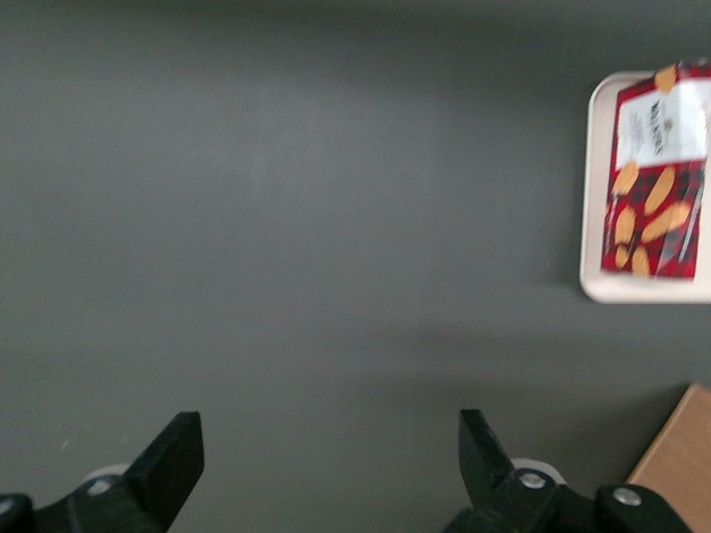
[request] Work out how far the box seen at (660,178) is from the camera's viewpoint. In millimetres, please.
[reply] 453 mm
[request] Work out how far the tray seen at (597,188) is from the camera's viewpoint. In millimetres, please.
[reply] 530 mm
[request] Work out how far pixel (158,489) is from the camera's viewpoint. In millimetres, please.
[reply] 116 mm
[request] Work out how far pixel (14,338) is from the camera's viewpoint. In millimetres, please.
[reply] 575 mm
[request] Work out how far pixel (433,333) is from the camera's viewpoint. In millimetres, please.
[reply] 553 mm
